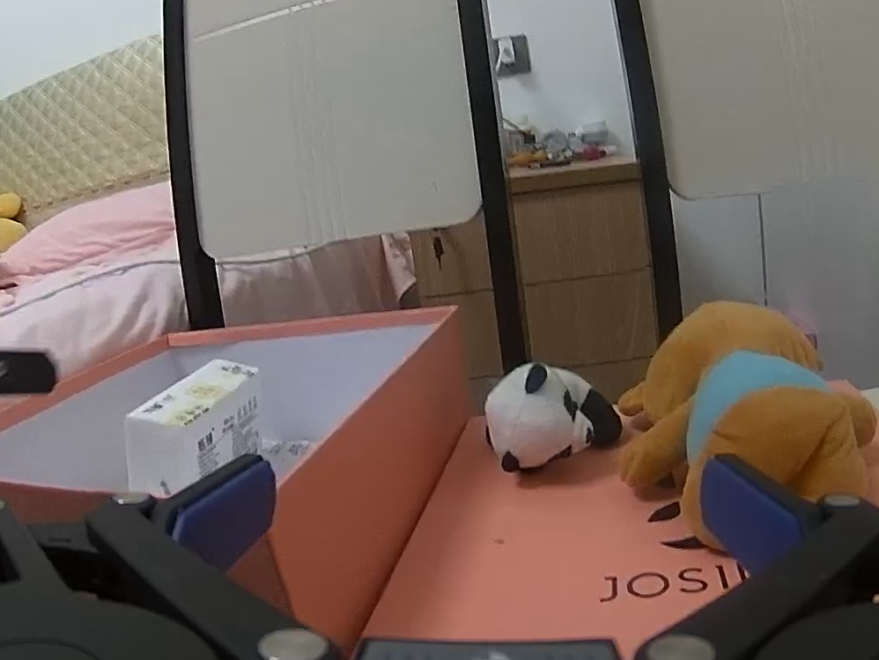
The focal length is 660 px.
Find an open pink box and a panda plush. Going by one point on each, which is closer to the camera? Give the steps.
Open pink box: pixel (363, 440), depth: about 31.1 cm
Panda plush: pixel (549, 418), depth: about 36.8 cm
Comparison: 31.1 < 36.8
Closer to the camera: open pink box
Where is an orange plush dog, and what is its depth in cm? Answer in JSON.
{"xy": [758, 423], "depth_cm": 27.8}
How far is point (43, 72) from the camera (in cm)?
145.0
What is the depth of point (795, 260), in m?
1.207
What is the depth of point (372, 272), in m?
1.186
